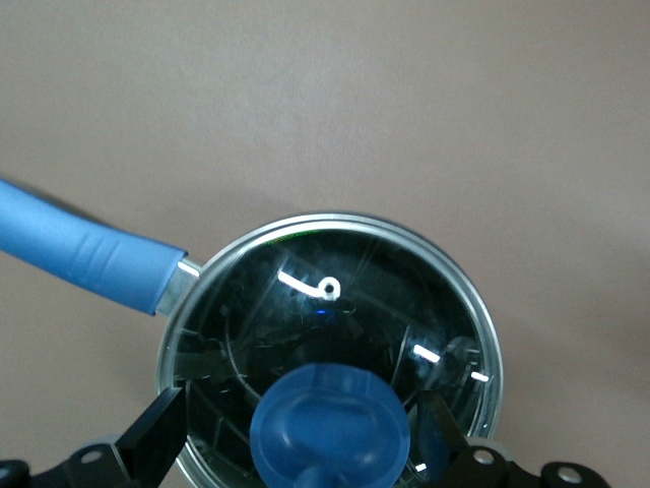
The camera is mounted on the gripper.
**Question:** Is this statement true or false: the lid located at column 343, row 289 is not to the right of the handle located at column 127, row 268?
**Answer:** false

**Question:** With pixel x increasing to the right, is the handle's x-coordinate minus the image centre's x negative or positive?
**Answer:** negative

